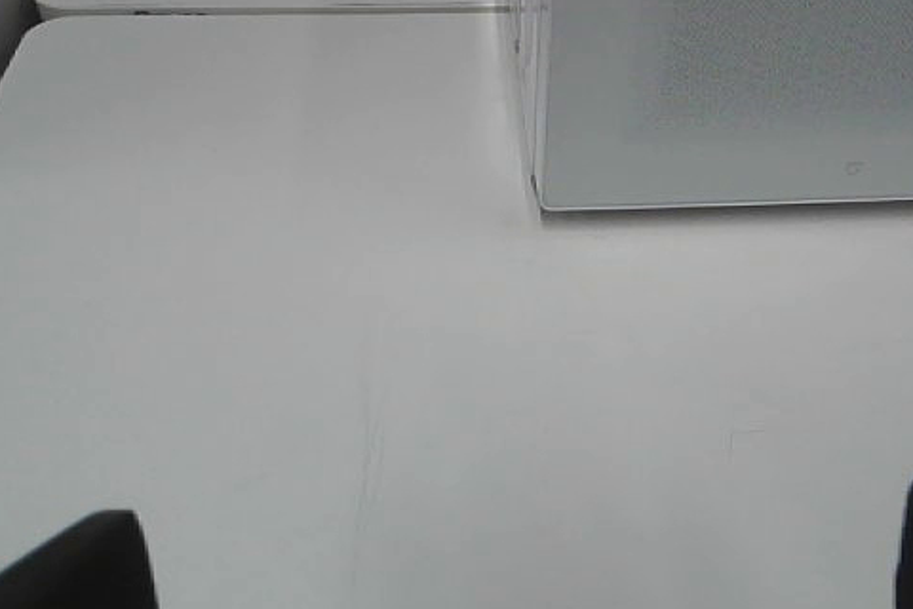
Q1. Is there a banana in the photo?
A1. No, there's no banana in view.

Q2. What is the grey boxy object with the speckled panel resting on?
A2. It is resting on a plain, pale surface.

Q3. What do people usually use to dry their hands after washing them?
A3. A towel

Q4. What distance lies between the spot near [841, 59] and the tips of the gripper in centimetres? Tell me briefly.
A4. 42.6 cm.

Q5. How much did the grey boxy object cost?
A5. The photo doesn't show what it cost, so I can't tell.

